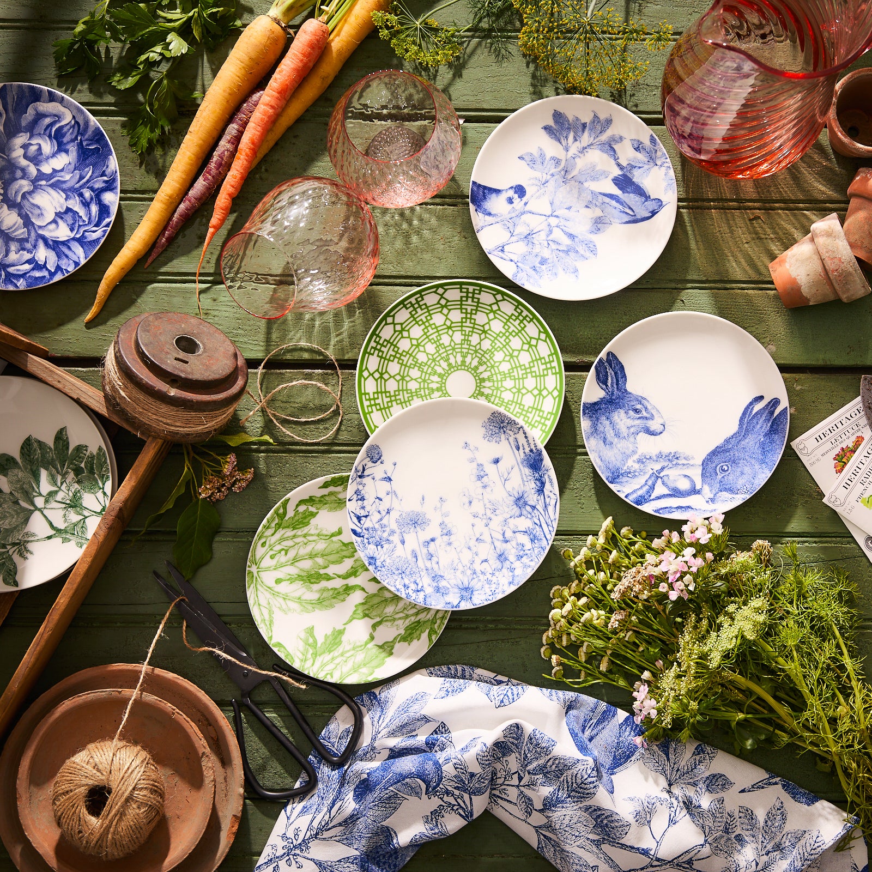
How far is the blue wildflower plate at (452, 504) from where the picture was taken in mm?
706 mm
How far is the surface at (182, 551) from where the picture was taken in mm?
710 mm
How far is the orange carrot at (268, 115) from where the picture was taken in mm?
714 mm
How far is the black garden scissors at (250, 681) from where the picture was taken in mm?
702 mm
How far is the green lattice pattern plate at (461, 356) from where the picture was taken in mm?
723 mm
How far is the surface at (514, 391) from where the picture was taken in mm?
726 mm
Estimate the distance from the camera to the surface at (364, 385). [mm]
718 mm
Is it more than 400 mm from the camera to the surface at (205, 37)?
Yes
